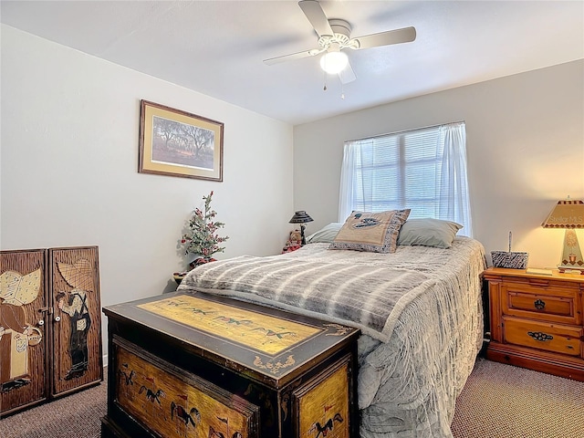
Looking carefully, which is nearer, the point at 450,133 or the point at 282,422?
the point at 282,422

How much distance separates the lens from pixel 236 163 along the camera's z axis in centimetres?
367

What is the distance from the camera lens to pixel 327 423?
108 centimetres

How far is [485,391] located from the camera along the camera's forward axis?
202cm

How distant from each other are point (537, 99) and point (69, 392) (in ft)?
14.1

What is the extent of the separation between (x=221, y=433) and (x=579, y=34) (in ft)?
10.7

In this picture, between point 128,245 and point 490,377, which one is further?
point 128,245

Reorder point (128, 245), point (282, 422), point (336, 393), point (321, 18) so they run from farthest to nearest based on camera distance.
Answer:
point (128, 245) → point (321, 18) → point (336, 393) → point (282, 422)

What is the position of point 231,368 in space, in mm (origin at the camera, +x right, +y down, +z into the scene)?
(-194, 477, 1005)

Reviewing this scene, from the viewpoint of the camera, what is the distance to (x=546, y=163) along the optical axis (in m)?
2.73

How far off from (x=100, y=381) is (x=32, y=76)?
2.20 meters

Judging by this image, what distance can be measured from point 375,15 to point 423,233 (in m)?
1.73

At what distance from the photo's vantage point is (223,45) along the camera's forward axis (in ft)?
7.69

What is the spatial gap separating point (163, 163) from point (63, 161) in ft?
2.62

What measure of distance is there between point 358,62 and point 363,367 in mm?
2327

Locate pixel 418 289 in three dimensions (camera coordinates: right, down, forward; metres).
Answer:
(0.57, 0.32, 1.42)

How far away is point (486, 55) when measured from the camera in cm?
249

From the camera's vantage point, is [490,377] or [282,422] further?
[490,377]

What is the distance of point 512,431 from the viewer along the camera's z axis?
1621 mm

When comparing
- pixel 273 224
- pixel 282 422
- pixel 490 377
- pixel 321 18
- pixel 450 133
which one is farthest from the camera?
pixel 273 224

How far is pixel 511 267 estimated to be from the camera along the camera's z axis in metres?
2.66

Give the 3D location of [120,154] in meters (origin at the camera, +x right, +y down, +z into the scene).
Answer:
(-1.45, -0.55, 2.66)

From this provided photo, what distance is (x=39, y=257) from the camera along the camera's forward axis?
2078 mm
